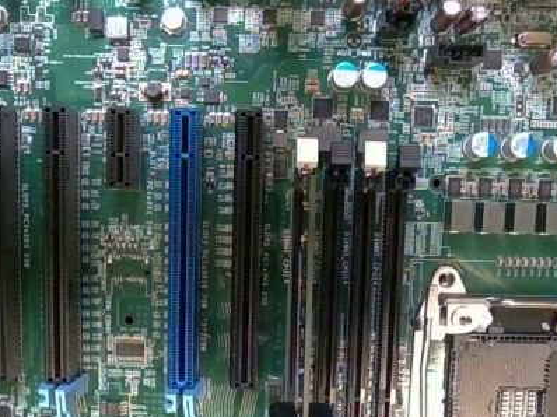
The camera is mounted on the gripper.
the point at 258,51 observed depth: 18.8 centimeters
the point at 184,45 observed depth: 18.7 centimeters
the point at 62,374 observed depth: 17.4 centimeters
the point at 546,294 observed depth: 19.0 centimeters
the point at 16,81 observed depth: 18.5 centimeters
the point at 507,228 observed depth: 18.5 centimeters
